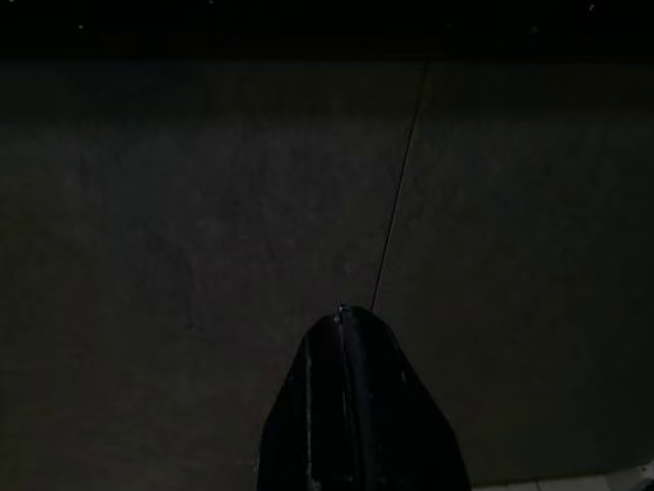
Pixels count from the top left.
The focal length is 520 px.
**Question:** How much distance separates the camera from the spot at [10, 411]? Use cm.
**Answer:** The camera is 47.7 centimetres from the spot at [10, 411].

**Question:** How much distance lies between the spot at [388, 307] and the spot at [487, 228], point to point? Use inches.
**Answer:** The distance is about 4.4 inches.

